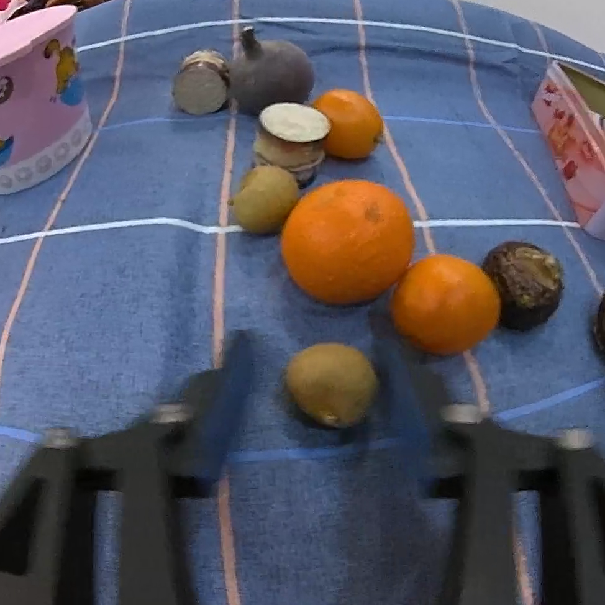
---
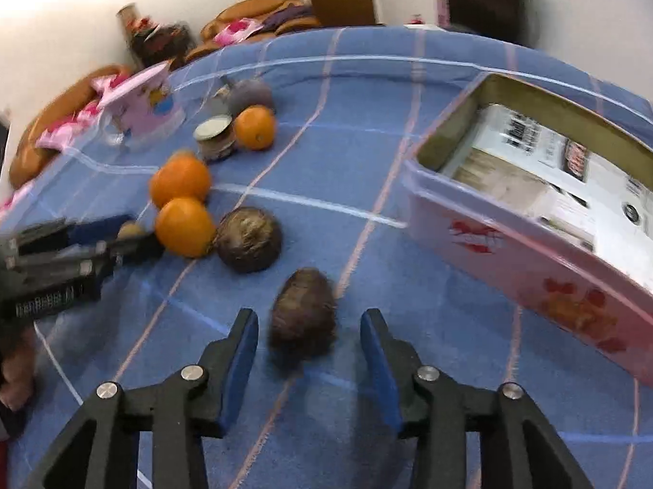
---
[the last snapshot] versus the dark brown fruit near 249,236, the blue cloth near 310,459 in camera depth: closer
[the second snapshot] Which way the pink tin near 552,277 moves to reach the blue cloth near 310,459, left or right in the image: left.
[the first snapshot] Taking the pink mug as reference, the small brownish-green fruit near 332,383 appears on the right side in the photo.
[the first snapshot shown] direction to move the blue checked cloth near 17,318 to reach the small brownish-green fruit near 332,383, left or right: right
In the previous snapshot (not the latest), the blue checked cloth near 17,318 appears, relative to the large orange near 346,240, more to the left.
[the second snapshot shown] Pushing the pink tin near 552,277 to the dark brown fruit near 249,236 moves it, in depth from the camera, farther
